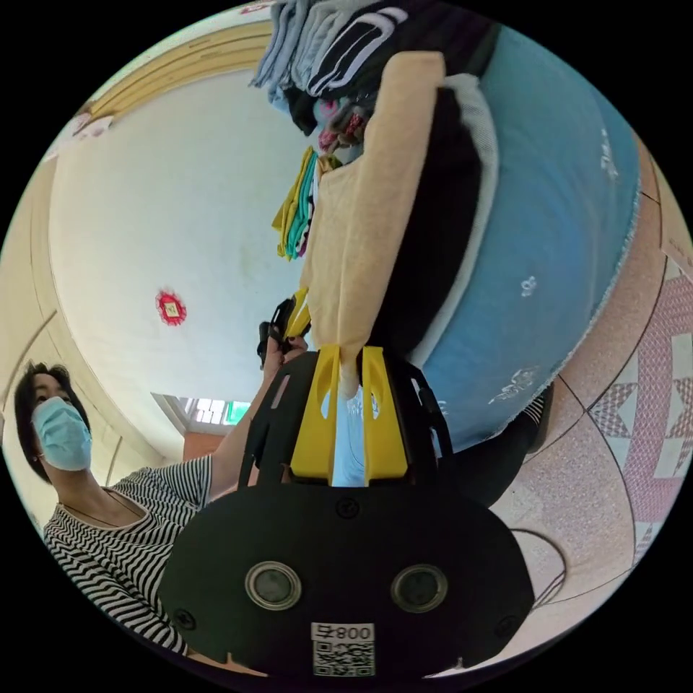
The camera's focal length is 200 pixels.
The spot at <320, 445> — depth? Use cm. The camera is 6.8 centimetres from the spot at <320, 445>.
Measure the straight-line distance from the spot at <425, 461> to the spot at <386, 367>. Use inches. Estimated: 2.0 inches.
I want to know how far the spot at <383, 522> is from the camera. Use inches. That's 1.7 inches.
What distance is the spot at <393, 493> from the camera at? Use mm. Depth: 49 millimetres.
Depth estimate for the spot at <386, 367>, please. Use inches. The spot at <386, 367> sits about 4.0 inches away.
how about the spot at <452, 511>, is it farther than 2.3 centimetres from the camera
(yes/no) yes
